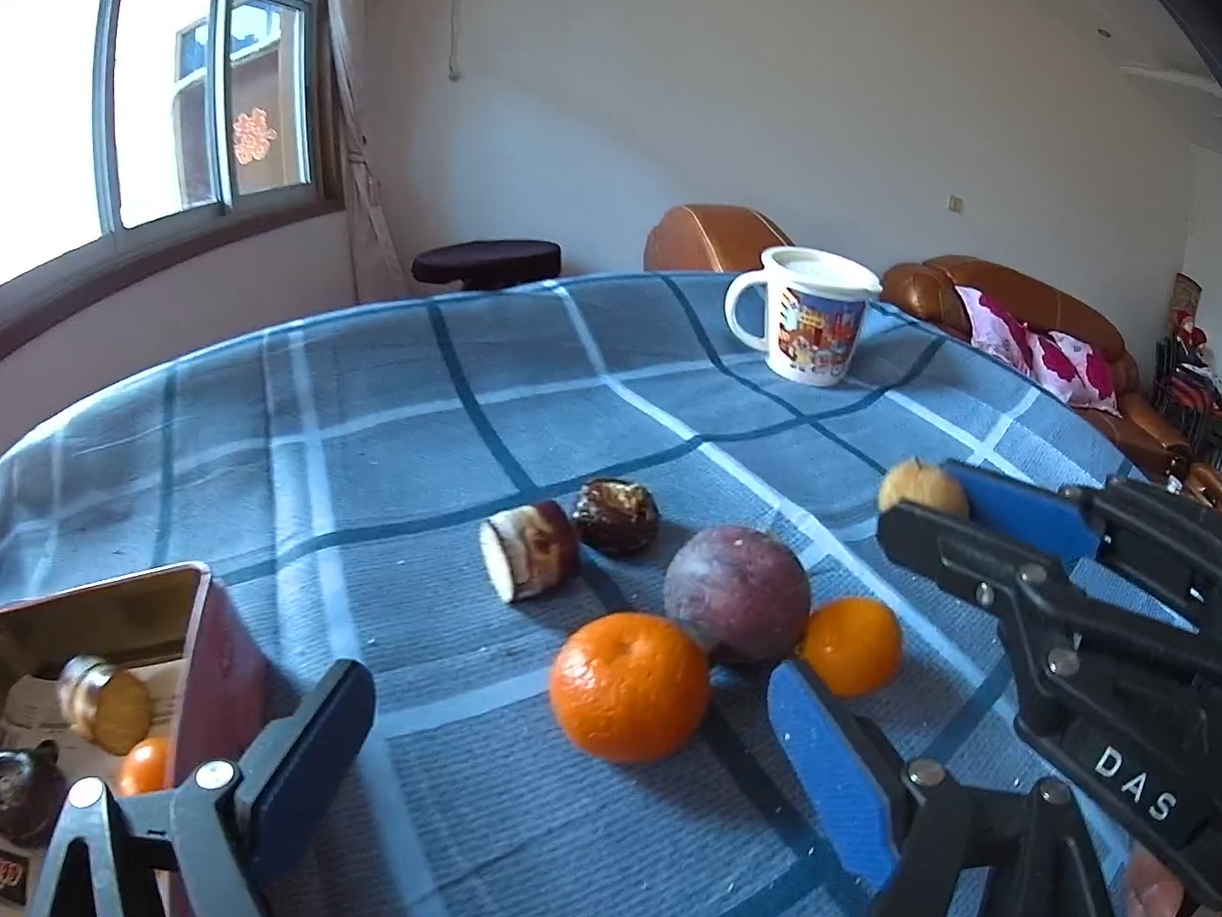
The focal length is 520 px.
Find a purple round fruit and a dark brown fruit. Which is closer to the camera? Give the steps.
Purple round fruit: pixel (737, 594), depth ≈ 15.1 cm
Dark brown fruit: pixel (616, 517), depth ≈ 21.9 cm
Compare the depths: 15.1 < 21.9
Answer: purple round fruit
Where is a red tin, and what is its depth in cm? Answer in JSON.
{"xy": [198, 662], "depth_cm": 12.1}
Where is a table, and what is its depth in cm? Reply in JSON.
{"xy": [415, 414], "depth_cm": 31.2}
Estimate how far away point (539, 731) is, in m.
0.158
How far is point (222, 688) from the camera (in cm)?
13.1
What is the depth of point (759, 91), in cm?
163.1
